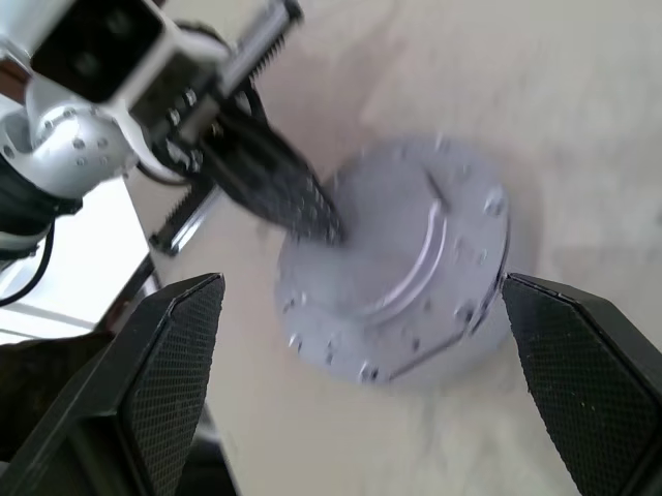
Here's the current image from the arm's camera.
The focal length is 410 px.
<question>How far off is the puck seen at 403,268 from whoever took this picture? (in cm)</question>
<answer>14.2</answer>
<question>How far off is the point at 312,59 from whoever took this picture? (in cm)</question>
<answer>27.8</answer>
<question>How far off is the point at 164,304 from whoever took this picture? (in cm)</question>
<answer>7.5</answer>
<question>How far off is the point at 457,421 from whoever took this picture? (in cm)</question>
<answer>14.3</answer>
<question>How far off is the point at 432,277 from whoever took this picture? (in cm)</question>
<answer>13.7</answer>
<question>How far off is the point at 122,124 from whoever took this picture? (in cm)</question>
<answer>15.4</answer>
